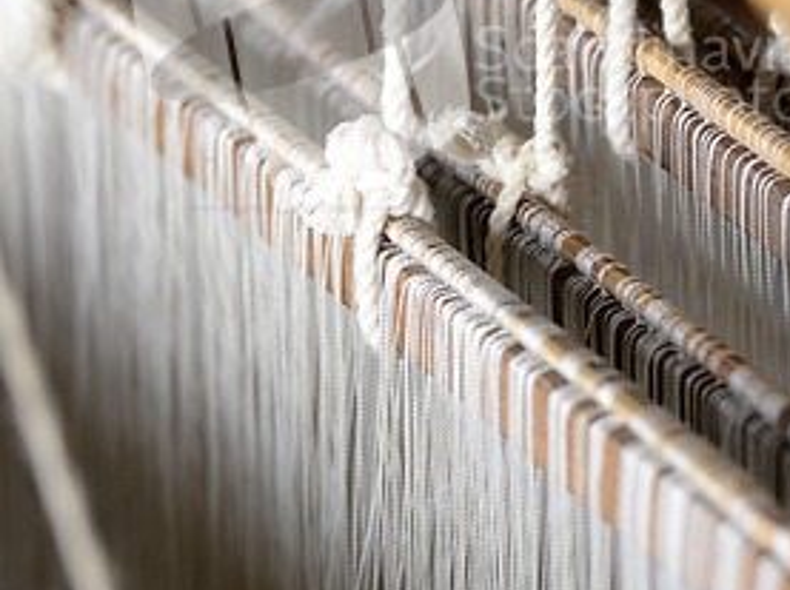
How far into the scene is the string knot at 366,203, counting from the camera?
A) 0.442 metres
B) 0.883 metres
B
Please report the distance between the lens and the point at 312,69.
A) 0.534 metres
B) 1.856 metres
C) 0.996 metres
C
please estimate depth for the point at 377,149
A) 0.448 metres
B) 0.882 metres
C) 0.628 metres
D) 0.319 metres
B
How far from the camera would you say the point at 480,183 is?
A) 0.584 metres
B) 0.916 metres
B
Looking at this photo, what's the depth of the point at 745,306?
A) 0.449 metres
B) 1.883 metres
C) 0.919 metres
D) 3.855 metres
C
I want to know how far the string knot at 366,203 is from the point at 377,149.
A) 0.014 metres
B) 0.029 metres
A
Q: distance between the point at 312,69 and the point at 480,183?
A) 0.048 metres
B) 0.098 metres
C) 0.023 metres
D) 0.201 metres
B
